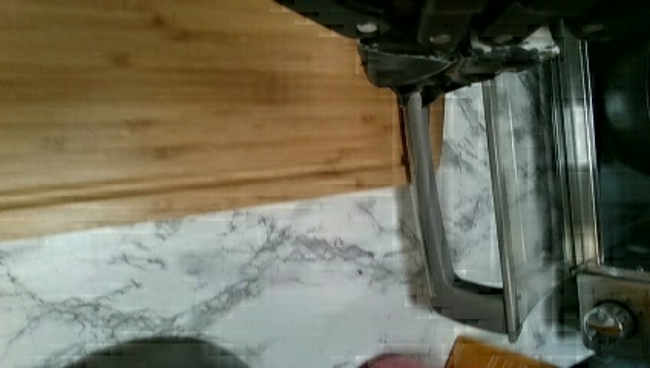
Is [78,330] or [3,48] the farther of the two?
[78,330]

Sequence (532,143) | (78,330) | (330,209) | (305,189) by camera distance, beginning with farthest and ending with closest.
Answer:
1. (532,143)
2. (330,209)
3. (305,189)
4. (78,330)

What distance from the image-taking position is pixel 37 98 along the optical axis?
0.23 m

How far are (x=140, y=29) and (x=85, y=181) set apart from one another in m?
0.09

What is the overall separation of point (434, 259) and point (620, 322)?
0.19 meters

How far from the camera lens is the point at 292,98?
0.30 metres

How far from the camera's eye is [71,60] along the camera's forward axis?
0.781 ft

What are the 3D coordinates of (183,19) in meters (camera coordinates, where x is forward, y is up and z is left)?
(0.267, 0.090, 0.084)

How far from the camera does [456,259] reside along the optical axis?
408 mm

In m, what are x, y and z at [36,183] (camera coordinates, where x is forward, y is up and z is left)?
(0.229, -0.002, 0.143)

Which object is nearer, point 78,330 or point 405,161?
point 78,330

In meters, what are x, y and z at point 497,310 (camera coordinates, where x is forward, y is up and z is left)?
(0.323, -0.089, -0.112)

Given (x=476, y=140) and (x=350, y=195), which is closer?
(x=350, y=195)

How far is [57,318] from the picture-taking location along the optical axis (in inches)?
9.68

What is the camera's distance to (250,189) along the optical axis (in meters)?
0.29

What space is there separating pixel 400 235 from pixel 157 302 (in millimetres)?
187

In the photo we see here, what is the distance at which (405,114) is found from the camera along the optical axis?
1.123 ft

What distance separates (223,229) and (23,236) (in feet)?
0.34

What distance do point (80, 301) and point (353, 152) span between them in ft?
0.61

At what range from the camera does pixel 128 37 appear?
252 mm

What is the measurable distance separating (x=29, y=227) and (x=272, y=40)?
0.552 feet

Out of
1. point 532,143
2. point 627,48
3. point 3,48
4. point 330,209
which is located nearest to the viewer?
point 3,48

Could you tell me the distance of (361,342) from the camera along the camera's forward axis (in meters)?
0.35
